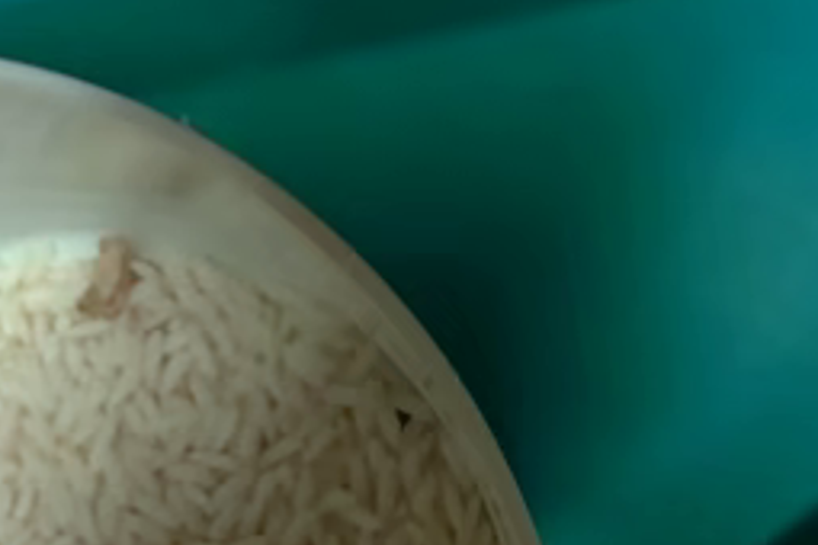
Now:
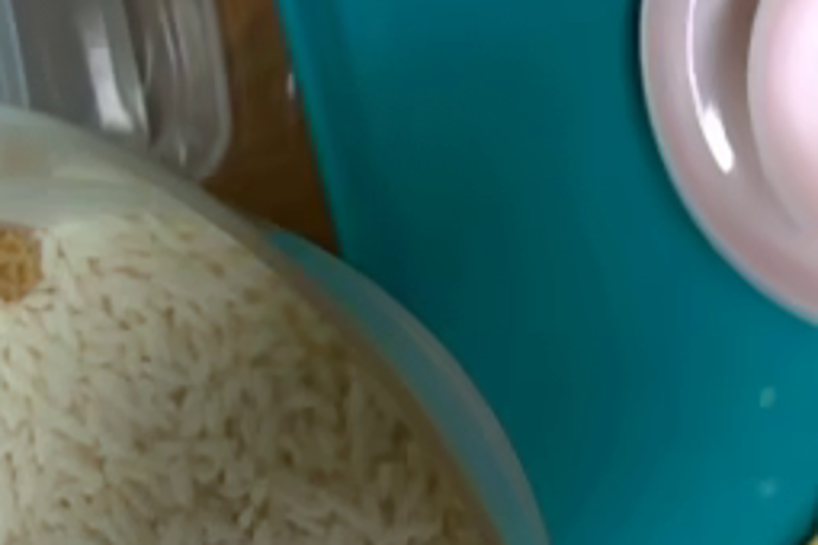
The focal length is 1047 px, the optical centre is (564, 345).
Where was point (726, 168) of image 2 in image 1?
out of view
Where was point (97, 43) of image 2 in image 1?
out of view
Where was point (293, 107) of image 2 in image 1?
out of view
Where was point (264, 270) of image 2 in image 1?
moved
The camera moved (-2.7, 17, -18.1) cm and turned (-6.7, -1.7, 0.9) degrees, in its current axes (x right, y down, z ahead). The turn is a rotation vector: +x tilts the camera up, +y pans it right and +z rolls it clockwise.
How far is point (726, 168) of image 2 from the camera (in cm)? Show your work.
In image 1: out of view, so can't triangulate
Estimated depth ≈ 32.5 cm
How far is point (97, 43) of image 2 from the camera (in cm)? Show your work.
In image 1: out of view, so can't triangulate
Estimated depth ≈ 33.1 cm
